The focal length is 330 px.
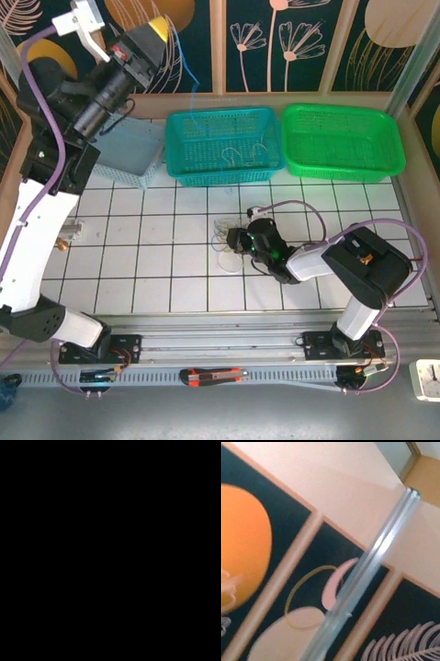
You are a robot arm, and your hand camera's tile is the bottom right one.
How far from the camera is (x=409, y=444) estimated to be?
3.210 meters

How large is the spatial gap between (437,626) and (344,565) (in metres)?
0.277

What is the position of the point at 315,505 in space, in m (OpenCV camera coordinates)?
(-0.031, -0.095, 0.690)

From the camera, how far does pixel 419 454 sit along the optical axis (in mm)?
3340

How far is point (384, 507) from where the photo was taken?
86.5 centimetres

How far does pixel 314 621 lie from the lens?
0.868 metres

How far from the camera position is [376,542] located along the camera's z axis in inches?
34.74

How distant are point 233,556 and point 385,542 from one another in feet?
1.419

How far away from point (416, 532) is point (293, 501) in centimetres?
37.8

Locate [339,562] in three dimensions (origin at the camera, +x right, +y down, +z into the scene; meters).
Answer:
(0.023, 0.029, 0.832)

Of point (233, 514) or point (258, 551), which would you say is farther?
point (258, 551)

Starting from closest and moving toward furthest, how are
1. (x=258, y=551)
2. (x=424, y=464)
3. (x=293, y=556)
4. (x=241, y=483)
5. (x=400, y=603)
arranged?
(x=241, y=483)
(x=258, y=551)
(x=293, y=556)
(x=400, y=603)
(x=424, y=464)

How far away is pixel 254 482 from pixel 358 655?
1.703ft

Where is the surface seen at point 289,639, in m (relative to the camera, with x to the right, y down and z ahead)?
(-0.103, 0.224, 0.827)

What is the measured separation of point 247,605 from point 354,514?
0.324m

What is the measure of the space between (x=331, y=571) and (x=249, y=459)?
371mm

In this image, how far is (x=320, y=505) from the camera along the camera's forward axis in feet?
2.289

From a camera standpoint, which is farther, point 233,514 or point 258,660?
point 258,660

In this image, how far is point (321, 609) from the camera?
86.6 centimetres

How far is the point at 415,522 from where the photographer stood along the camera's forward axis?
0.877 m

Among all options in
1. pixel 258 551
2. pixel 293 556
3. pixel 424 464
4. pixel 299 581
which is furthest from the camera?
pixel 424 464

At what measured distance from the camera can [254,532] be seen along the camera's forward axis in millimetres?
612
